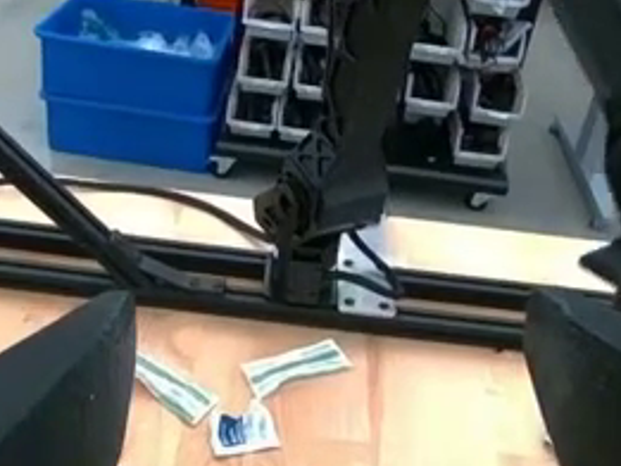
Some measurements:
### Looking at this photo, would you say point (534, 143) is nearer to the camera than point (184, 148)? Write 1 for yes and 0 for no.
0

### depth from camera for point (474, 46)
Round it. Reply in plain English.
2.3 meters, roughly.

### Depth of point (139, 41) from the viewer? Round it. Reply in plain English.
Somewhere near 2.5 meters.

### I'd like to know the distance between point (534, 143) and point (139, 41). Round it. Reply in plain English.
roughly 1.5 meters

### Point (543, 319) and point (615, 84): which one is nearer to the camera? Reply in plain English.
Point (543, 319), it seems.

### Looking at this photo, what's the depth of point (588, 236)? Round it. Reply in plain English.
Maybe 2.5 meters.

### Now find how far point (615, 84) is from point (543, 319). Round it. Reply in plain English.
Straight line: 0.3 meters.

